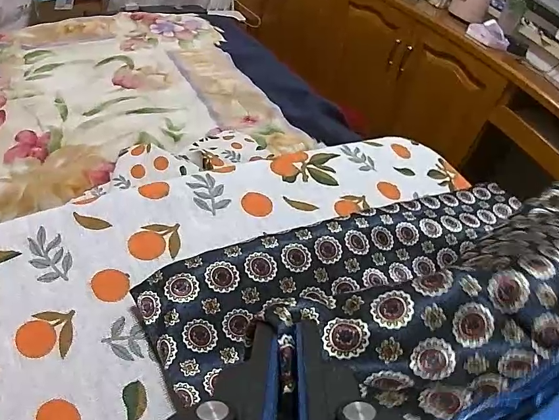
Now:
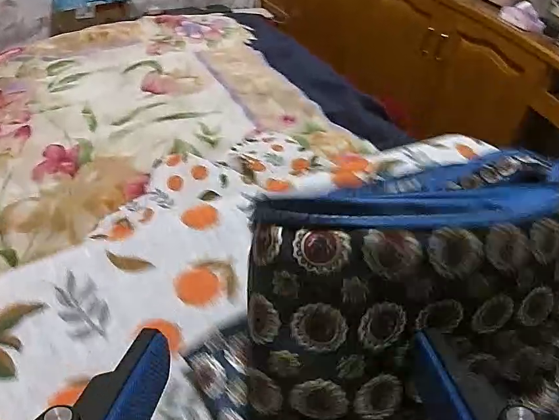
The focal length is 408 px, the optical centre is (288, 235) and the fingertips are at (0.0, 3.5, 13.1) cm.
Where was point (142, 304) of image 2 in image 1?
[100, 256]
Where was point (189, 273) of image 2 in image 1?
[140, 235]
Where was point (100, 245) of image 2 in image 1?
[68, 207]
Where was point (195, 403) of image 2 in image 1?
[137, 334]
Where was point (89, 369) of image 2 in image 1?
[53, 307]
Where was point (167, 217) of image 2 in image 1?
[127, 190]
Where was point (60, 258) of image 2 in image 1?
[33, 217]
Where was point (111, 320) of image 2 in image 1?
[73, 268]
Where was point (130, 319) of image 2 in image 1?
[88, 268]
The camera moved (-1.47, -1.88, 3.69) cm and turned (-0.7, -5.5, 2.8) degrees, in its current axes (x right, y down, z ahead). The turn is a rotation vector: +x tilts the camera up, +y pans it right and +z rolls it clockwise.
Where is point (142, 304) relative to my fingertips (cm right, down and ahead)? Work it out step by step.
Match in image 1: (100, 256)
Lens distortion: noticeable, but triangulation still works here
Without the rotation = (100, 256) rotated by (0.7, 5.5, -2.8) degrees = (147, 258)
Disparity in y = 258 − 304 = -46 px
Pixels from centre = 258 − 235 = 23 px
Depth = (focal length × move down − pixels from centre × move ahead) / disparity = (408 × (-1.88) − 23 × 3.69) / (-46) = (-767.04 − 84.87) / (-46) = -851.91 / (-46) = 18.5 cm
Right of the camera ≈ -7.0 cm
Down from the camera ≈ 3.3 cm
From the fingertips = (right, down, depth) − fingertips = (-7.0, 3.3, 18.5) − (0.0, 3.5, 13.1) = (-7.0, -0.2, 5.4) cm
Is that point where the fingertips would close? no
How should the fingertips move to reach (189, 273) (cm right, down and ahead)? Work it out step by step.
Match in image 1: (140, 235)
Lens distortion: small
Without the rotation = (140, 235) rotated by (0.7, 5.5, -2.8) degrees = (183, 236)
Disparity in y = 236 − 273 = -37 px
Pixels from centre = 236 − 235 = 1 px
Depth = (focal length × move down − pixels from centre × move ahead) / disparity = (408 × (-1.88) − 1 × 3.69) / (-37) = (-767.04 − 3.69) / (-37) = -770.73 / (-37) = 20.8 cm
Right of the camera ≈ -5.2 cm
Down from the camera ≈ 2.0 cm
From the fingertips = (right, down, depth) − fingertips = (-5.2, 2.0, 20.8) − (0.0, 3.5, 13.1) = (-5.2, -1.5, 7.7) cm
Is that point where the fingertips would close? no
